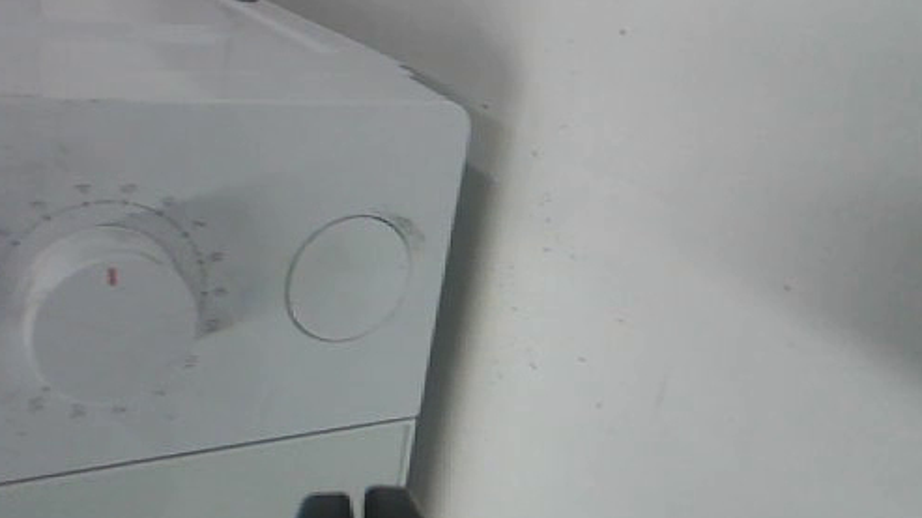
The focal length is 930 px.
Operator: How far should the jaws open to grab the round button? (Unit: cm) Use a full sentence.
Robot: The real width of the round button is roughly 3.5 cm.
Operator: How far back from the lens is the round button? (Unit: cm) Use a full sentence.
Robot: The range from the camera to the round button is 23.9 cm.
